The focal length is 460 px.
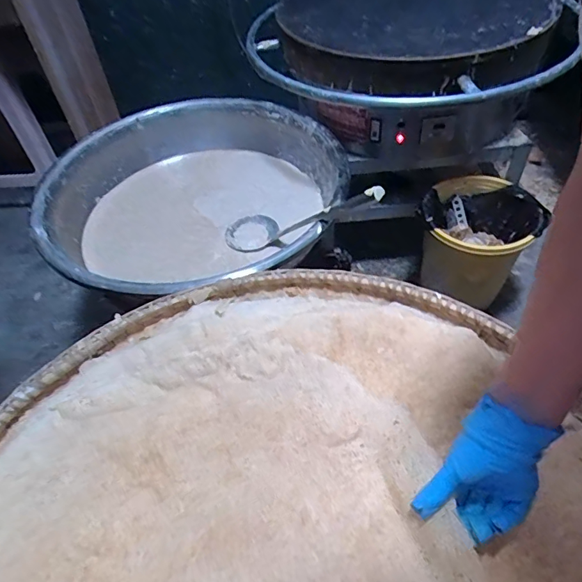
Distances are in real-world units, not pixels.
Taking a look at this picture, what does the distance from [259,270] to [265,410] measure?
24.6 cm

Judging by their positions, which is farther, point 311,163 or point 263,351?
point 311,163

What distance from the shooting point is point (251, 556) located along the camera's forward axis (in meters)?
0.459

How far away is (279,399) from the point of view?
1.856 feet

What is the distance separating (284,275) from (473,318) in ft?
0.895

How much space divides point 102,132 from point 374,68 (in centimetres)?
64.6

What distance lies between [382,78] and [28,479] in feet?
2.649

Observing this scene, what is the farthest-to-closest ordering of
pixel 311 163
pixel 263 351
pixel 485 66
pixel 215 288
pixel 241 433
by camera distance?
1. pixel 311 163
2. pixel 485 66
3. pixel 215 288
4. pixel 263 351
5. pixel 241 433

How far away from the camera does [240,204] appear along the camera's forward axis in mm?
1013

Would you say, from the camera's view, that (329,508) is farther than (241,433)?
No

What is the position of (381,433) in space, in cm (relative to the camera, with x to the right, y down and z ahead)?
(10.3, 16.3, 52.0)

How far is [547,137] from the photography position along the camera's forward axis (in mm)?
1442

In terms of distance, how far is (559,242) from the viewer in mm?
364

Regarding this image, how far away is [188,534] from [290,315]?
285mm

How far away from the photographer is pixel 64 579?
455 millimetres

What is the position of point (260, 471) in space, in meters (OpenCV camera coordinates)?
(-0.034, 0.204, 0.516)

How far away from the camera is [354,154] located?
978 millimetres

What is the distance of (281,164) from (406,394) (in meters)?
0.708

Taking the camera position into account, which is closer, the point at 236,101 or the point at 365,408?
the point at 365,408

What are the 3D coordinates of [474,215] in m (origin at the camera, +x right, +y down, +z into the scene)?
(0.445, -0.184, 1.102)

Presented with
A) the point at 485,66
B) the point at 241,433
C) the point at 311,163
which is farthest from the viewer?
the point at 311,163

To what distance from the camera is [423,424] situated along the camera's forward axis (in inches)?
21.47

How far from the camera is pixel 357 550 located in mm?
457
